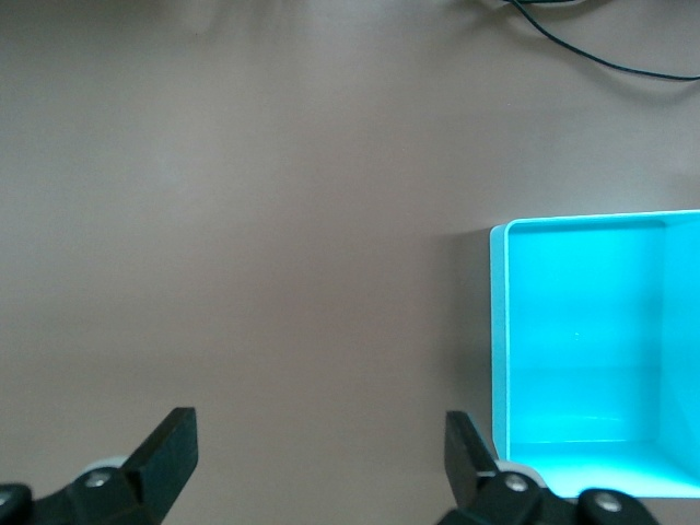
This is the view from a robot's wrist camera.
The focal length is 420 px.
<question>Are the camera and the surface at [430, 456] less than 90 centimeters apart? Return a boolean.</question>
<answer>True</answer>
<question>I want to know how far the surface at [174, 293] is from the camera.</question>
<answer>58.5 centimeters.</answer>
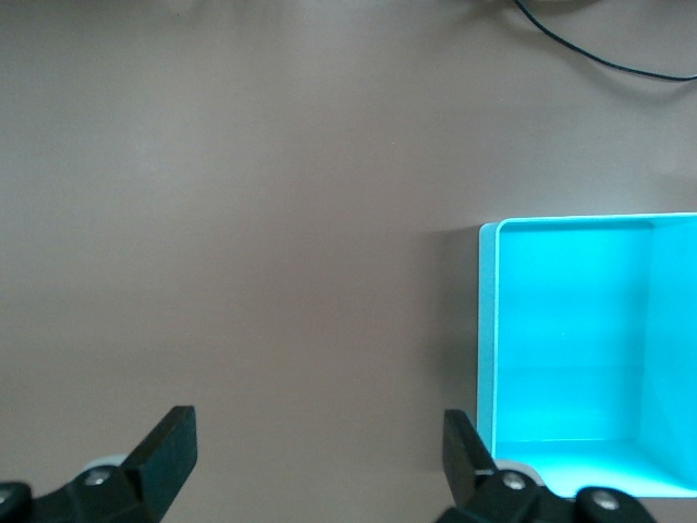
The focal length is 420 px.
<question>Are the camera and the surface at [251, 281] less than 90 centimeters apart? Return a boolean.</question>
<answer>True</answer>
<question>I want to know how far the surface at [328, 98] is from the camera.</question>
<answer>52.4 centimeters.</answer>
